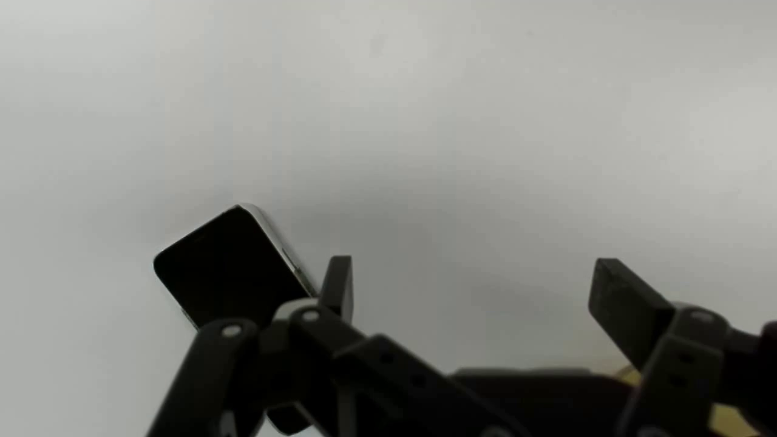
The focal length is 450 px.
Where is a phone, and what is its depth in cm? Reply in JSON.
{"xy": [227, 271], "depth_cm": 27.5}
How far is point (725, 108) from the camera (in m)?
0.269
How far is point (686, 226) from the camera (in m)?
0.285
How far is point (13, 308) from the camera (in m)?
0.283
